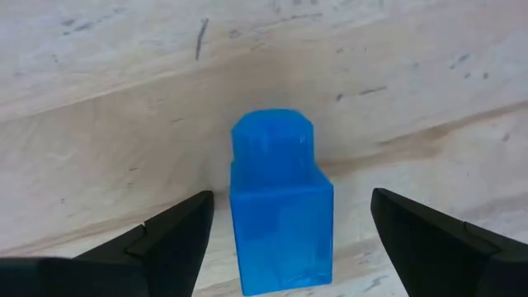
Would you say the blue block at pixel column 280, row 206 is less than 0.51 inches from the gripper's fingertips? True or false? False
